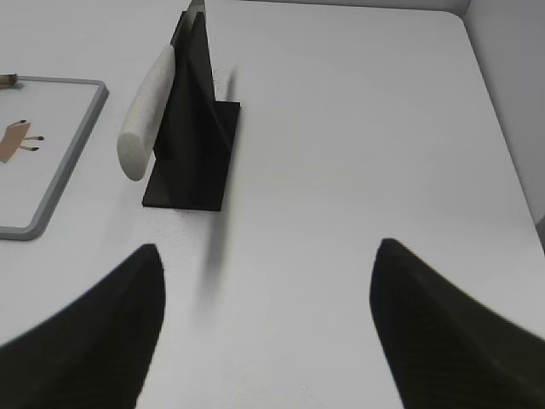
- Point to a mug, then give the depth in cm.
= Not in this picture
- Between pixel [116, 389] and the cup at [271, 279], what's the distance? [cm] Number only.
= No cup in view
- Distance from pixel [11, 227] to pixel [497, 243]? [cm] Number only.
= 44.6
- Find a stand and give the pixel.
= [192, 153]
